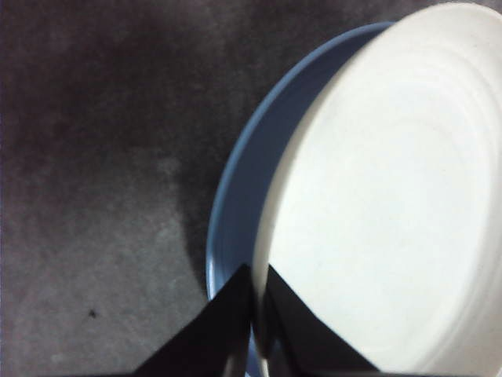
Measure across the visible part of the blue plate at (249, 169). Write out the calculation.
Real span ≈ 12.8 cm
Edge pixels: (206, 266), (342, 34)
Span in pixels = √((342 - 206)² + (266 - 34)²) = 269 px
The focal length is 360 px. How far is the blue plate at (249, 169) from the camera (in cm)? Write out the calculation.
Depth = focal length · real span / span in pixels = 360 · 12.8 / 269 = 17.1 cm
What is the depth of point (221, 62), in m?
0.152
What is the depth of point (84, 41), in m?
0.128
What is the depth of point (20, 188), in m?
0.128
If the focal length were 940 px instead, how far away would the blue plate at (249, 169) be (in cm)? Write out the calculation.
Depth = focal length · real span / span in pixels = 940 · 12.8 / 269 = 44.7 cm
